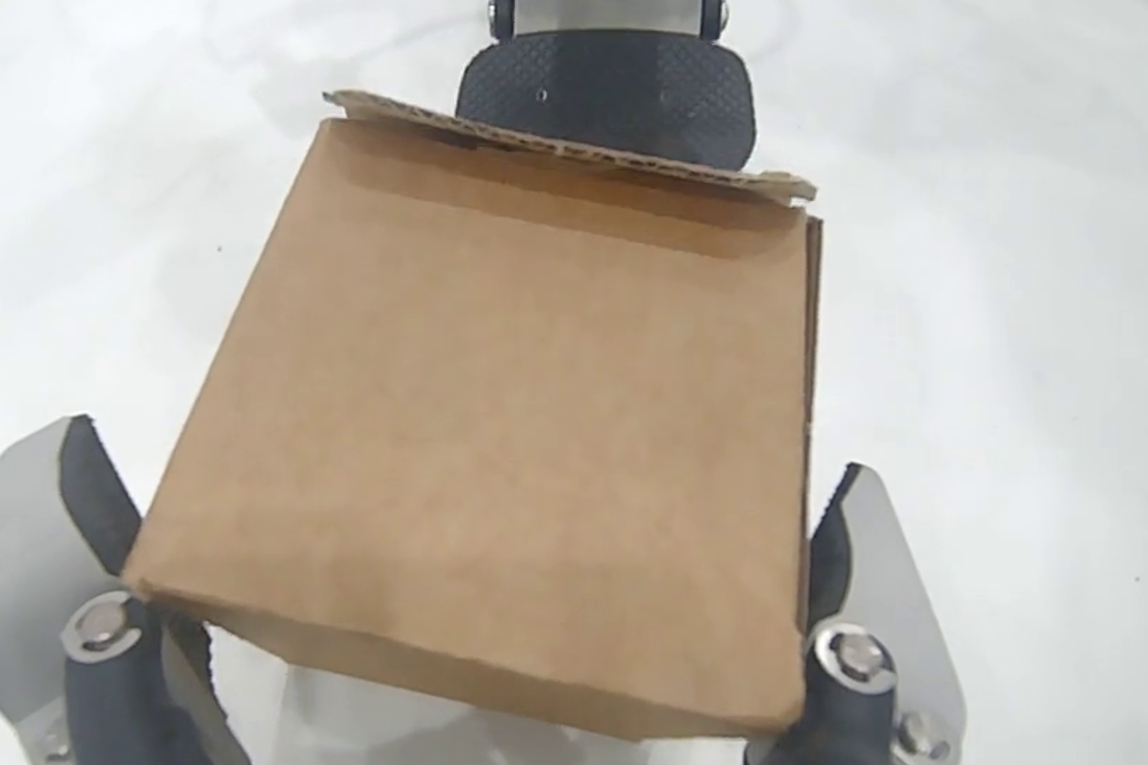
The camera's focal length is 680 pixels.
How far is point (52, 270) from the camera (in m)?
0.199
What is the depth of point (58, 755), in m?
0.078
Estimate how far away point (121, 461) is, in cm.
17.2
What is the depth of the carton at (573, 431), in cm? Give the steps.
True size ≈ 8.5 cm
Opposite edges: (212, 360), (810, 478)
Apparent size = √((810 - 212)² + (478 - 360)²) = 610 px
Depth = focal length · true size / apparent size = 680 · 8.5 / 610 = 9.5 cm
